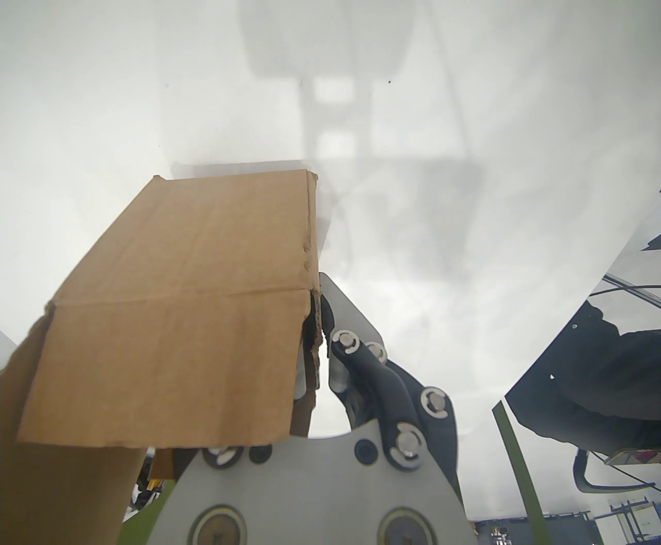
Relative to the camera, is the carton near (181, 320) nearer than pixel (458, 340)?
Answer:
yes
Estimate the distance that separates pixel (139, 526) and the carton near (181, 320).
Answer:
~58.7 cm
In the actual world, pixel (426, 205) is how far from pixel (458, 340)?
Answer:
~14.2 cm
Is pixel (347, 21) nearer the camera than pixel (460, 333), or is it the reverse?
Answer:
pixel (347, 21)
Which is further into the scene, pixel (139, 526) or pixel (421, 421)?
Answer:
pixel (139, 526)
